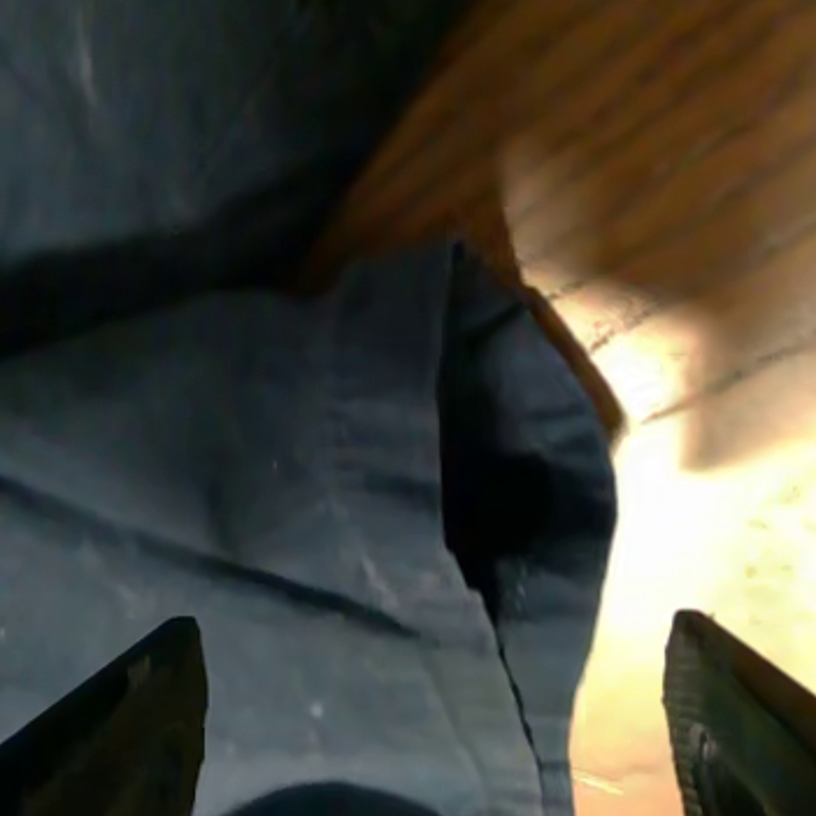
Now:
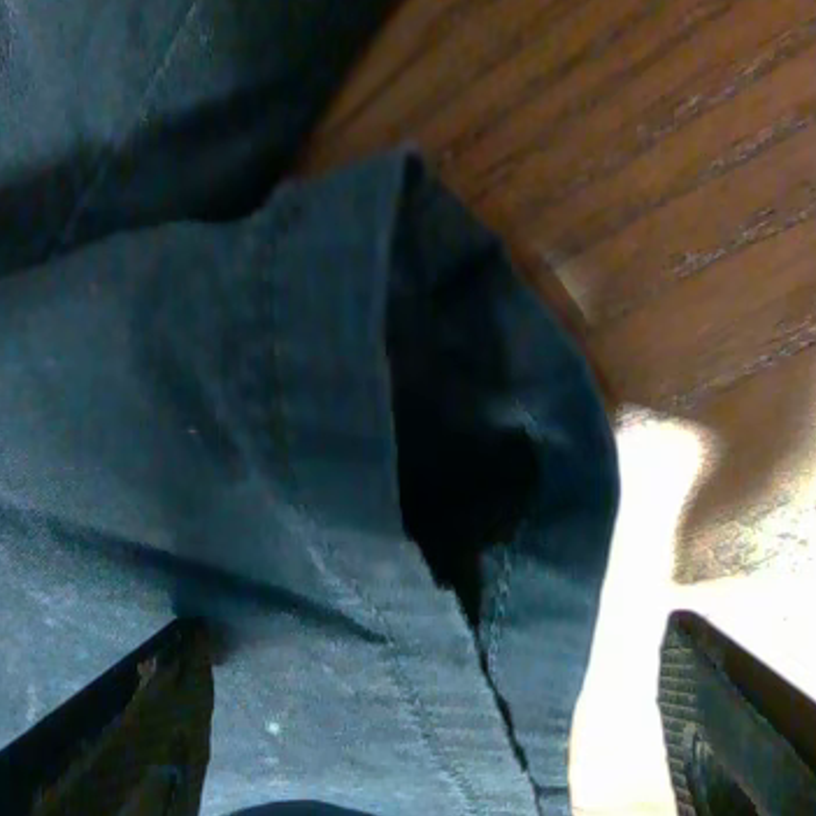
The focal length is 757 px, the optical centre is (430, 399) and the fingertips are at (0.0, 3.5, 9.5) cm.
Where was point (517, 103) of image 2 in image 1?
[520, 172]
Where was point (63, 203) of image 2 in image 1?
[132, 257]
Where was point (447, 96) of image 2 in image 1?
[461, 167]
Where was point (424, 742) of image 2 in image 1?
[447, 722]
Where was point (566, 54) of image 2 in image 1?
[558, 133]
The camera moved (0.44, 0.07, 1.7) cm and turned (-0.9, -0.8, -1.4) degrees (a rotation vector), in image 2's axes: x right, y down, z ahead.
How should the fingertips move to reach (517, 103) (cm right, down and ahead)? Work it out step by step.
Same point in image 1: (520, 172)
Lens distortion: small
With the camera's turn undone = (520, 172) rotated by (0.9, 0.8, 1.4) degrees = (537, 161)
Parallax in y = 161 − 103 = 58 px
Pixels from centre = 161 − 399 = -238 px
Depth = (focal length × move down − pixels from centre × move ahead) / parallax = (757 × 0.07 − (-238) × 1.7) / 58 = (52.99 − (-404.6)) / 58 = 457.59 / 58 = 7.9 cm
Right of the camera = (x − centre x) × depth / focal length = (517 − 430) × 7.9 / 757 = 0.9 cm
Down from the camera = (y − centre y) × depth / focal length = (103 − 399) × 7.9 / 757 = -3.1 cm
From the fingertips = (right, down, depth) − fingertips = (0.9, -3.1, 7.9) − (0.0, 3.5, 9.5) = (0.9, -6.6, -1.6) cm
Would closing now pinch that exact spot? no
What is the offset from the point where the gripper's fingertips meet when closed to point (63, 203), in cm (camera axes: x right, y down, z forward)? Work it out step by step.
Same point in image 1: (132, 257)
Lens distortion: small
With the camera's turn undone = (132, 257) rotated by (0.9, 0.8, 1.4) degrees = (147, 238)
Parallax in x = 147 − 63 = 84 px
Pixels from centre = 147 − 430 = -283 px
Depth = (focal length × move right − pixels from centre × move ahead) / parallax = (757 × 0.44 − (-283) × 1.7) / 84 = (333.08 − (-481.1)) / 84 = 814.18 / 84 = 9.7 cm
Right of the camera = (x − centre x) × depth / focal length = (63 − 430) × 9.7 / 757 = -4.7 cm
Down from the camera = (y − centre y) × depth / focal length = (203 − 399) × 9.7 / 757 = -2.5 cm
From the fingertips = (right, down, depth) − fingertips = (-4.7, -2.5, 9.7) − (0.0, 3.5, 9.5) = (-4.7, -6.0, 0.2) cm
Would closing now pinch that exact spot? no
